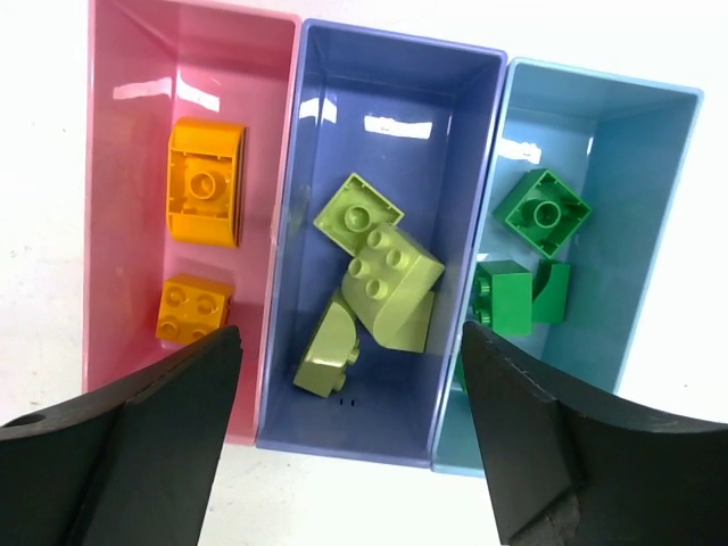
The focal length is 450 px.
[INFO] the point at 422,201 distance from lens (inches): 9.3
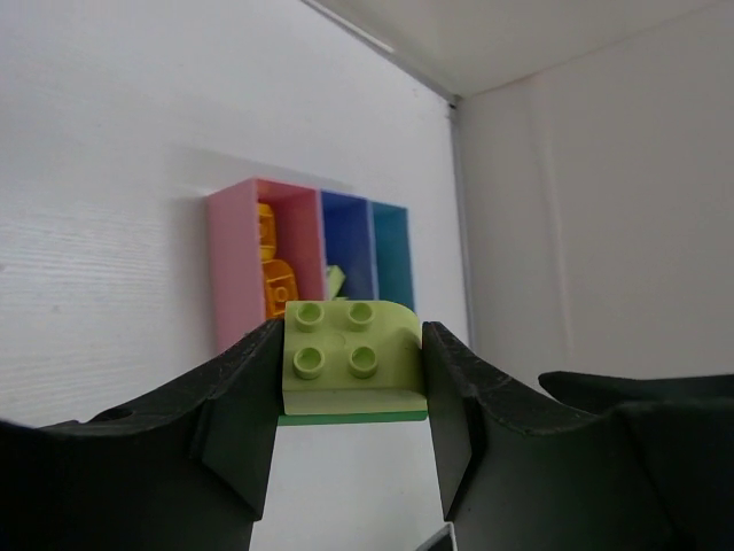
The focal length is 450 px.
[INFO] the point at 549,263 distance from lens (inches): 30.7
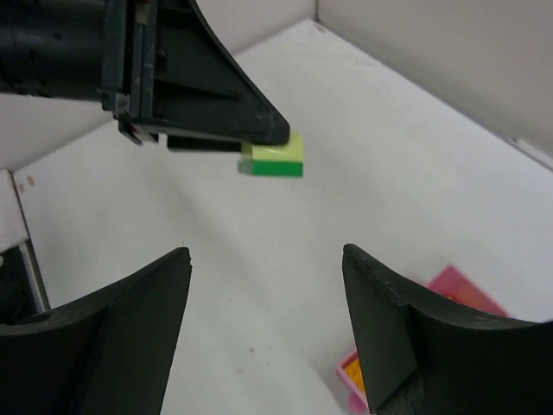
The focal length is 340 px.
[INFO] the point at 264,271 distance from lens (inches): 18.4
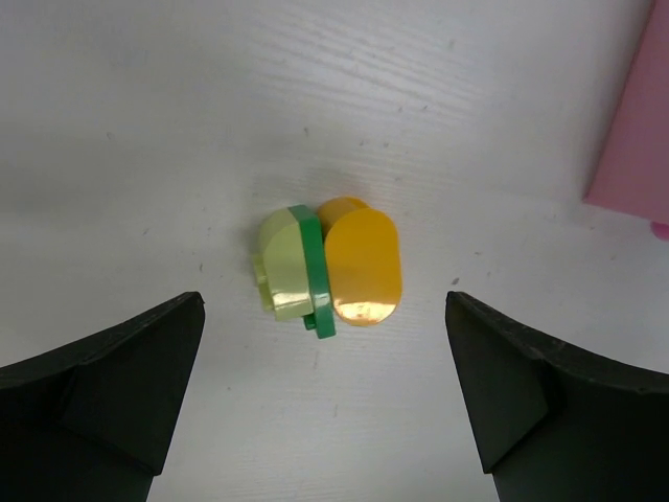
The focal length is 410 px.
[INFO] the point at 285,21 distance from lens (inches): 7.4
